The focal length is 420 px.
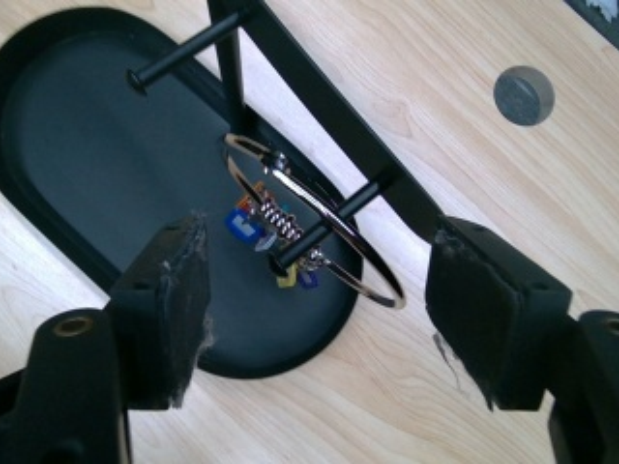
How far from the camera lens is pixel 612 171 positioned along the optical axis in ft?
1.15

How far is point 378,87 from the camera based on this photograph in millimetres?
332

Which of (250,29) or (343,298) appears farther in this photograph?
(343,298)

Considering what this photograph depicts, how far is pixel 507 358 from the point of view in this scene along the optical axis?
0.07 metres

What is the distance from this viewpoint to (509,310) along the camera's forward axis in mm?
73

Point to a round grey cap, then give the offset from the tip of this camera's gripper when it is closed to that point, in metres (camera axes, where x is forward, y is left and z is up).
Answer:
(523, 93), offset (0.233, -0.169, 0.118)

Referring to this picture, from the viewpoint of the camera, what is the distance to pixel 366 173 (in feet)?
0.43

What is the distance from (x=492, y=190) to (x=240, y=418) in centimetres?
25.6

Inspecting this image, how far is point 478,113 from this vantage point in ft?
1.11

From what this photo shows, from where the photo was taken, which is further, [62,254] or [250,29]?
[62,254]

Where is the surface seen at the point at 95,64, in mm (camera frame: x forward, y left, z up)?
(304, 160, 125)

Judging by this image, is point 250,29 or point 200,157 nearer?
point 250,29

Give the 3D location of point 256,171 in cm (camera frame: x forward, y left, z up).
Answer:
(31.2, 4.0, 4.5)

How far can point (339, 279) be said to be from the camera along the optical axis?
310 millimetres

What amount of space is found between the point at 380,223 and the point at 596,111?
20.4cm

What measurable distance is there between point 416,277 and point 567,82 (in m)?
0.20

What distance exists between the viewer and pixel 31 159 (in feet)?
0.96

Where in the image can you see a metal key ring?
(380, 287)

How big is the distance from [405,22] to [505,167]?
0.14m
